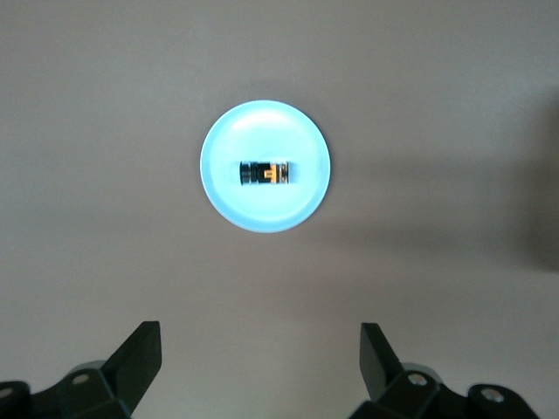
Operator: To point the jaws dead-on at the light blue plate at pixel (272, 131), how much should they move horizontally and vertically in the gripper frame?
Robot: 0.3 centimeters left, then 14.9 centimeters up
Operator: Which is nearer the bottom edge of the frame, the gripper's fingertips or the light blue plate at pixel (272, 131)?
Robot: the gripper's fingertips
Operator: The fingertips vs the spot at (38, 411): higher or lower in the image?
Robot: higher
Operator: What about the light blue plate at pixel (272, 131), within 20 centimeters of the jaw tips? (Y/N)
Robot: N
